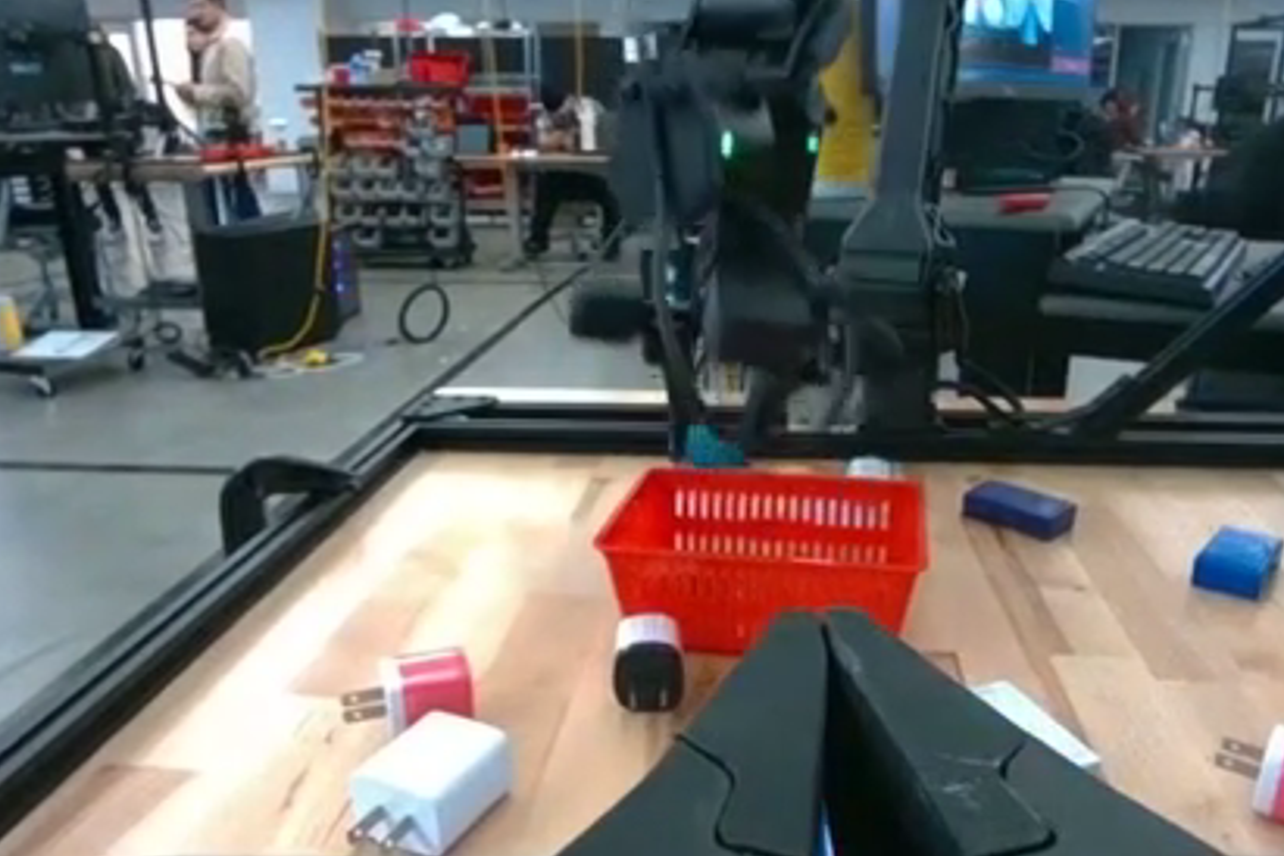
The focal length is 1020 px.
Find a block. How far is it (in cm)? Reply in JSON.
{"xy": [1001, 504], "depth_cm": 62.5}
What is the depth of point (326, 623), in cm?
50.8
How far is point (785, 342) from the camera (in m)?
0.52
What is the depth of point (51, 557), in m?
2.47
